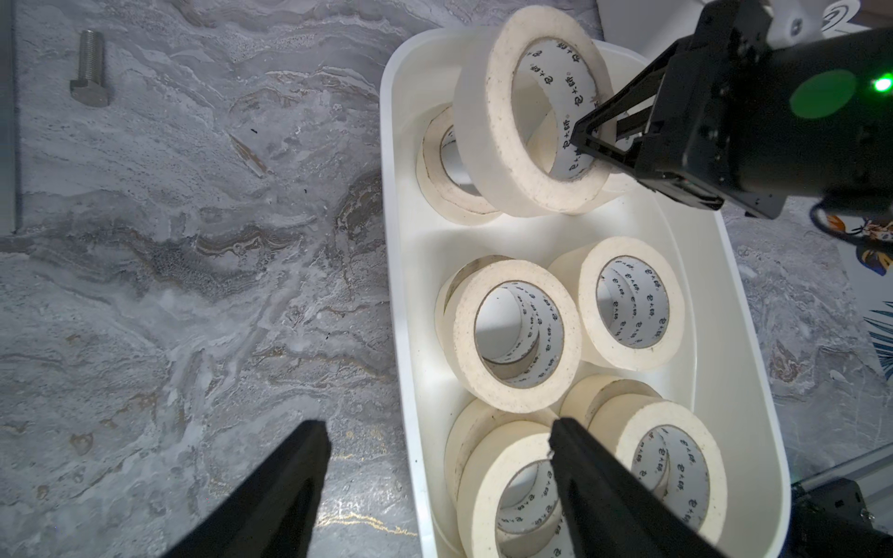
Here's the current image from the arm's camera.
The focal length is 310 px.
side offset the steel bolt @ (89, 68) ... 30.3 cm left
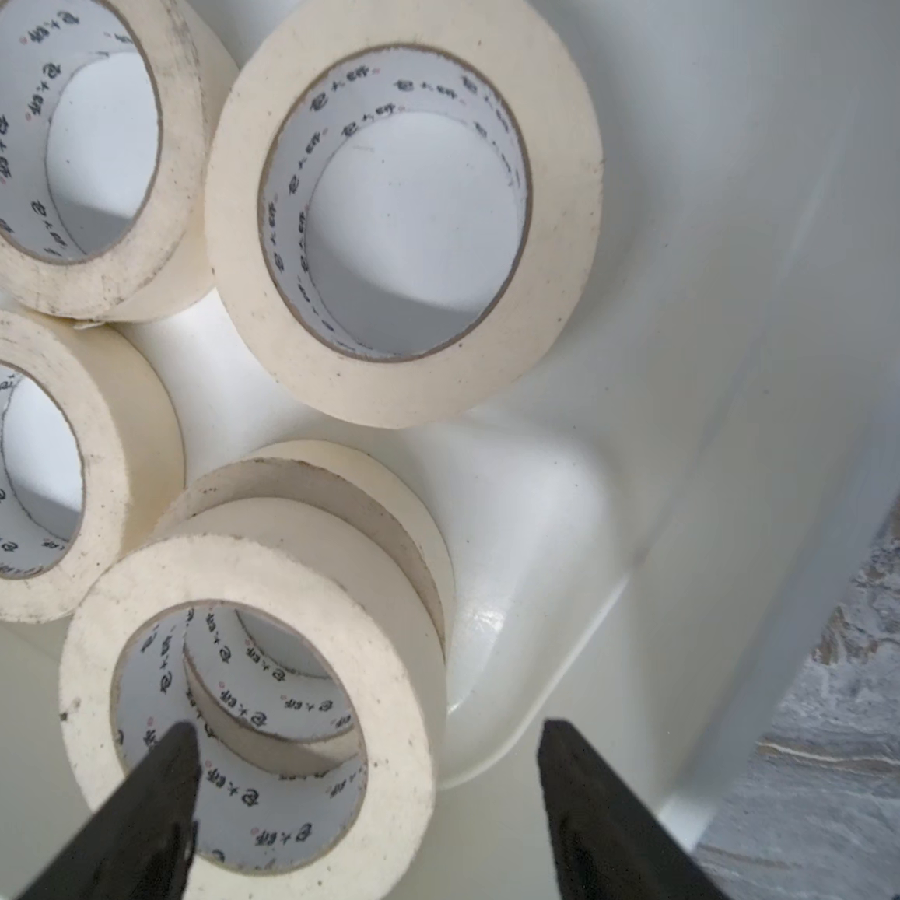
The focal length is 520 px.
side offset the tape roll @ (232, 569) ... 3.9 cm left
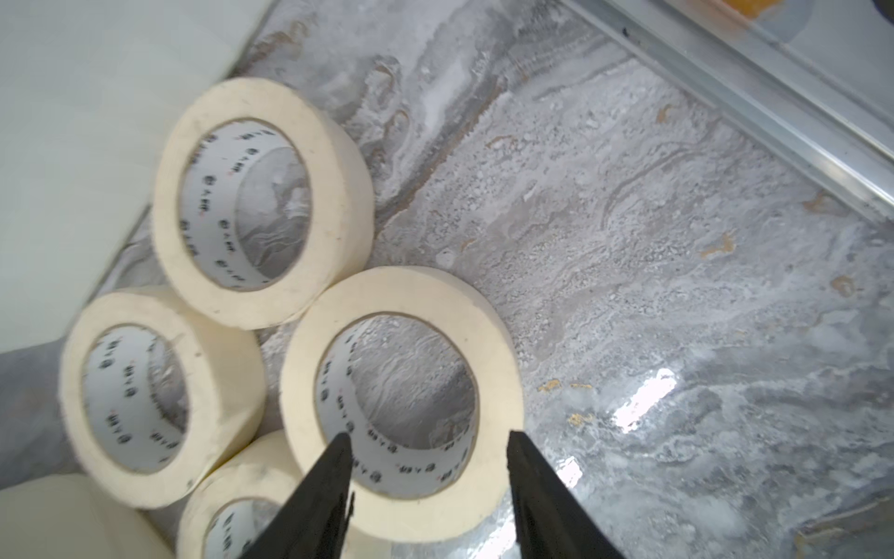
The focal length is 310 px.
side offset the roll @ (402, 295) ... 1.5 cm left
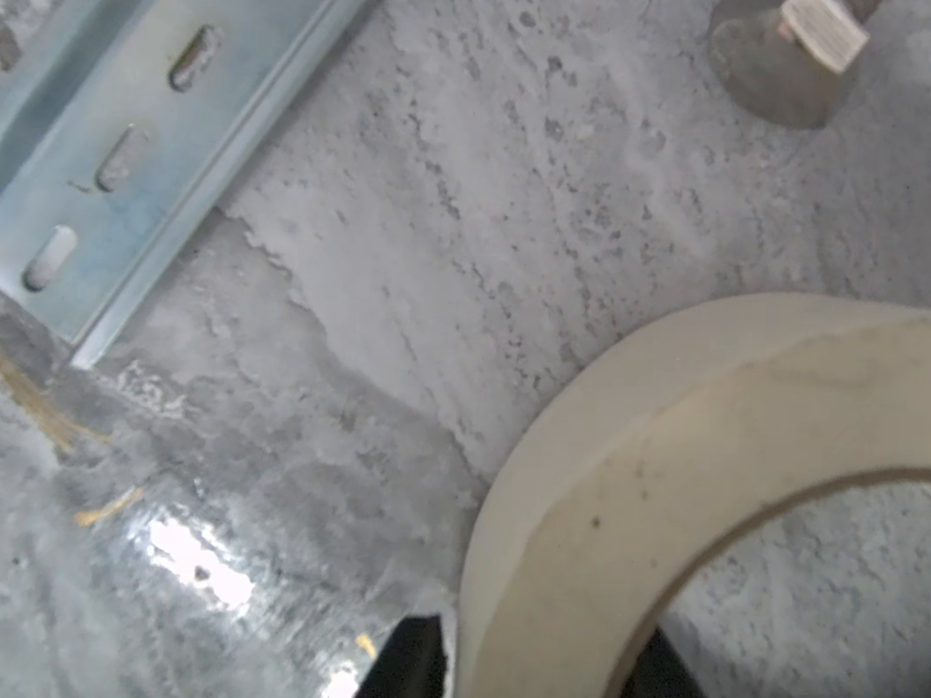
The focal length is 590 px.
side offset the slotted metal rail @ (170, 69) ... 5.9 cm left
